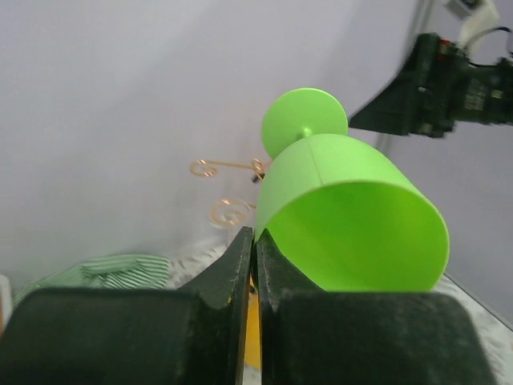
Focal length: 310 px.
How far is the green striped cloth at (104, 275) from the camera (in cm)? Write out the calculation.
Physical span ≈ 29.2 cm
Edges: (29, 285), (169, 268)
Apparent span = √((169 − 29)² + (285 − 268)²) = 141 px
Depth = focal length × physical span / apparent span = 310 × 29.2 / 141 = 64.2 cm
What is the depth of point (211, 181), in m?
0.729
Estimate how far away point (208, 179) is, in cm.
72.4
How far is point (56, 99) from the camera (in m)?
0.497
